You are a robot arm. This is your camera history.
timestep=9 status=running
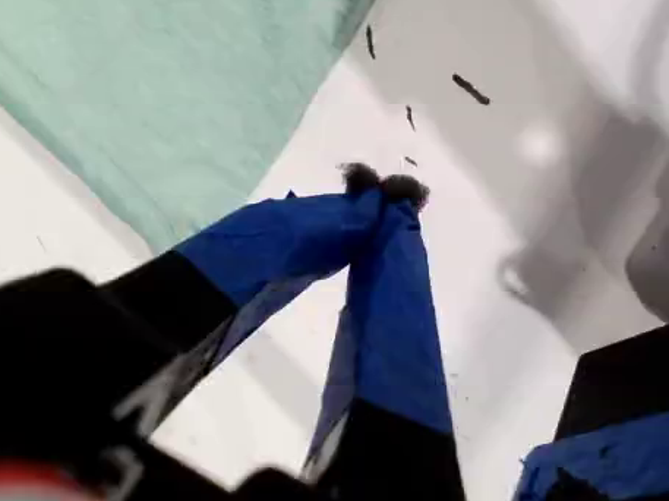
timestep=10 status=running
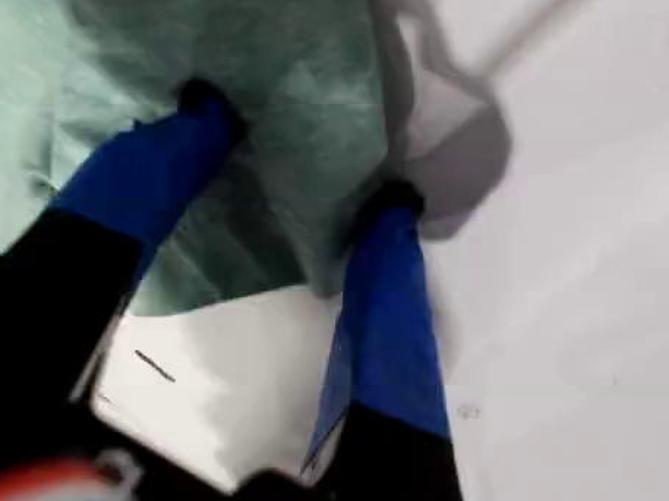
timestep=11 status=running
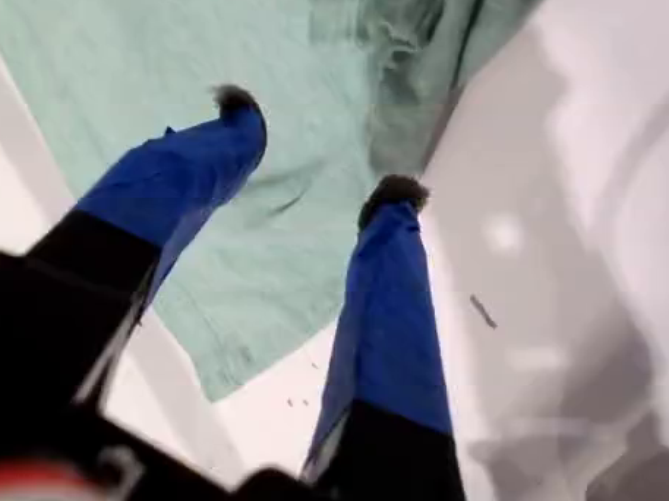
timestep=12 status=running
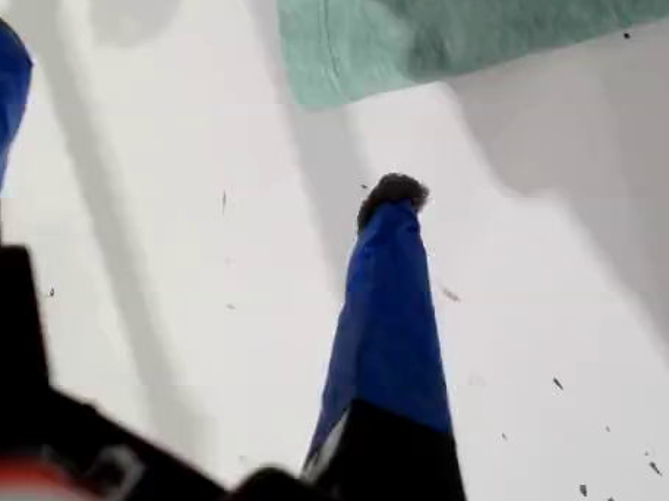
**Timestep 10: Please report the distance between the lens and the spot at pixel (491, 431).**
The depth of the spot at pixel (491, 431) is 215 mm.

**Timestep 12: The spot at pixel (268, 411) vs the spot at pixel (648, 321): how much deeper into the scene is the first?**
How much farther the spot at pixel (268, 411) is than the spot at pixel (648, 321) from the camera: 121 mm.

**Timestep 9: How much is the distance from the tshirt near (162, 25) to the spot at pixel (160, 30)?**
The real-world distance between the tshirt near (162, 25) and the spot at pixel (160, 30) is approximately 2 mm.

